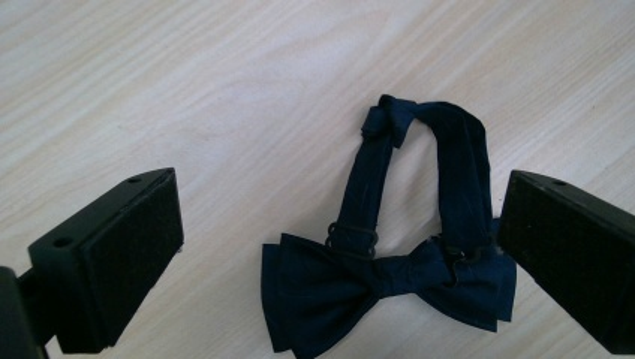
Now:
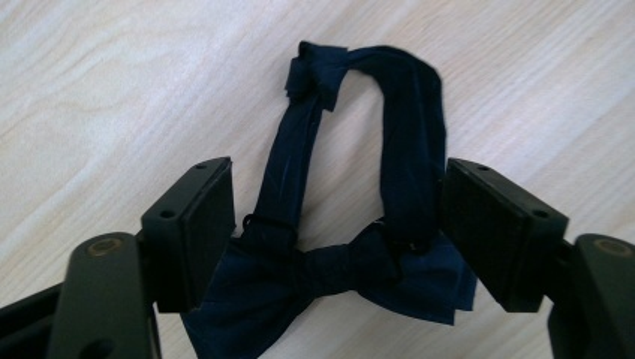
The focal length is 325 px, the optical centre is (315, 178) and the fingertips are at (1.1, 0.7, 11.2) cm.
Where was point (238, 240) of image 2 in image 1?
[323, 243]
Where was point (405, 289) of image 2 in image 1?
[457, 295]
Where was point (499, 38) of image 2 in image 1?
[524, 102]
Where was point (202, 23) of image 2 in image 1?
[299, 77]
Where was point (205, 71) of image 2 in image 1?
[299, 112]
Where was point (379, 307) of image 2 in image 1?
[435, 310]
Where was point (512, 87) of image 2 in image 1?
[536, 139]
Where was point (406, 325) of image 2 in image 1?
[456, 329]
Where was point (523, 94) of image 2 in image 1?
[544, 145]
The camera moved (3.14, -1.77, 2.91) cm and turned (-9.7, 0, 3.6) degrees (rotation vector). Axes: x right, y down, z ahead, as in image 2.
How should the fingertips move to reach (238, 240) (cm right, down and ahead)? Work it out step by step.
In image 1: (323, 243)
Lens distortion: small
With the camera's turn undone = (323, 243) rotated by (9.7, 0, -3.6) degrees = (325, 187)
Disparity in x = 325 - 238 = 87 px
Pixels from centre = 325 - 315 = 10 px
Depth = (focal length * move right - pixels from centre * move ahead) / disparity = (325 * 3.14 - 10 * 2.91) / 87 = (1020.5 - 29.1) / 87 = 991.4 / 87 = 11.4 cm
Right of the camera = (x - centre x) * depth / focal length = (238 - 315) * 11.4 / 325 = -2.7 cm
Down from the camera = (y - centre y) * depth / focal length = (240 - 178) * 11.4 / 325 = 2.2 cm
From the fingertips = (right, down, depth) - fingertips = (-2.7, 2.2, 11.4) - (1.1, 0.7, 11.2) = (-3.8, 1.5, 0.2) cm
Between the fingers? maybe
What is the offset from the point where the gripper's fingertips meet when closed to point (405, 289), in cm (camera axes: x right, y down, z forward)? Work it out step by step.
In image 1: (457, 295)
Lens distortion: small
With the camera's turn undone = (457, 295) rotated by (9.7, 0, -3.6) degrees = (456, 227)
Disparity in y = 227 - 289 = -62 px
Pixels from centre = 227 - 178 = 49 px
Depth = (focal length * move down - pixels from centre * move ahead) / disparity = (325 * (-1.77) - 49 * 2.91) / (-62) = (-575.25 - 142.59) / (-62) = -717.84 / (-62) = 11.6 cm
Right of the camera = (x - centre x) * depth / focal length = (405 - 315) * 11.6 / 325 = 3.2 cm
Down from the camera = (y - centre y) * depth / focal length = (289 - 178) * 11.6 / 325 = 4.0 cm
From the fingertips = (right, down, depth) - fingertips = (3.2, 4.0, 11.6) - (1.1, 0.7, 11.2) = (2.1, 3.3, 0.4) cm
Between the fingers? no
